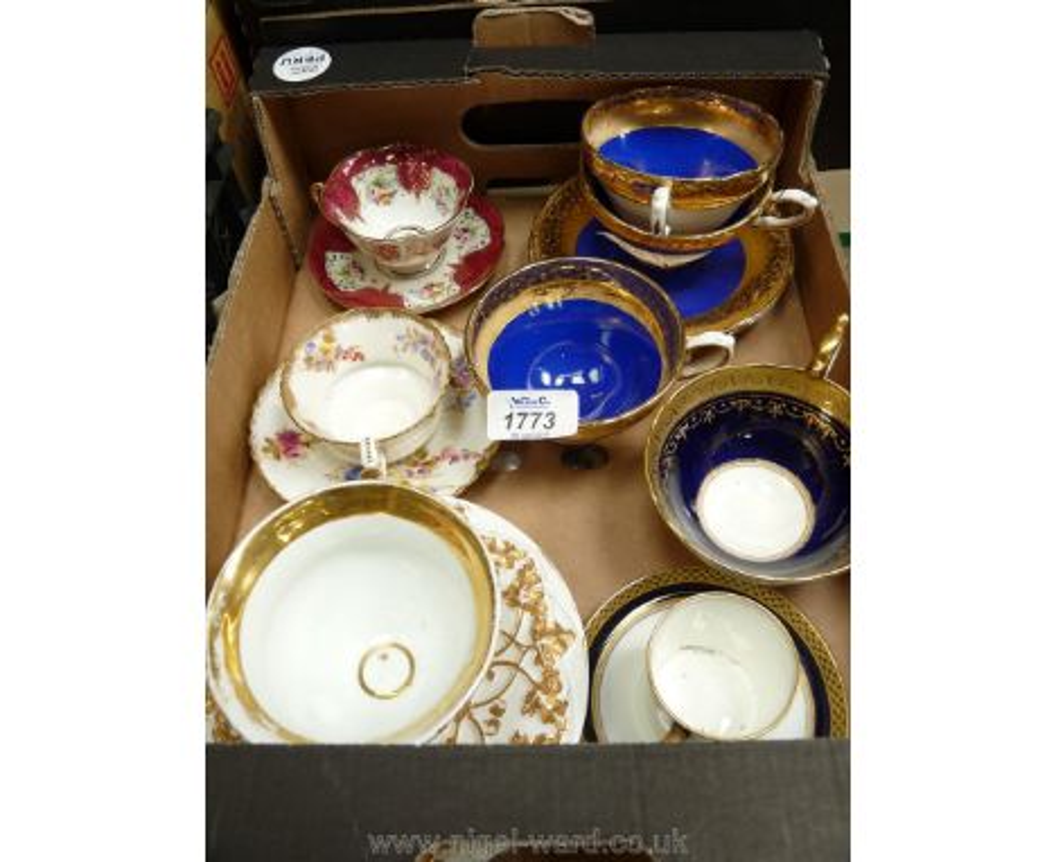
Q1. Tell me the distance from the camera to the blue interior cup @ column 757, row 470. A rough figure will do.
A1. approximately 52 centimeters

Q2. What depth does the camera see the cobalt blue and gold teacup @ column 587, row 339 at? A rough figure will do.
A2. approximately 55 centimeters

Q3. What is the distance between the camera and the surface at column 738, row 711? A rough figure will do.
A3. approximately 47 centimeters

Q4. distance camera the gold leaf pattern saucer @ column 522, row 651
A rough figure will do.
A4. approximately 47 centimeters

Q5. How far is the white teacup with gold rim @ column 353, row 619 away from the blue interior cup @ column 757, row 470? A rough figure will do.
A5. approximately 18 centimeters

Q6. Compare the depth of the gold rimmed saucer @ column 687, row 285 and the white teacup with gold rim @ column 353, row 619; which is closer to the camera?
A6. the white teacup with gold rim

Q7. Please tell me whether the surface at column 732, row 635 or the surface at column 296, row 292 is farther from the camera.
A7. the surface at column 296, row 292

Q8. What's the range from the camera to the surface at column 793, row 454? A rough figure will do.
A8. approximately 52 centimeters

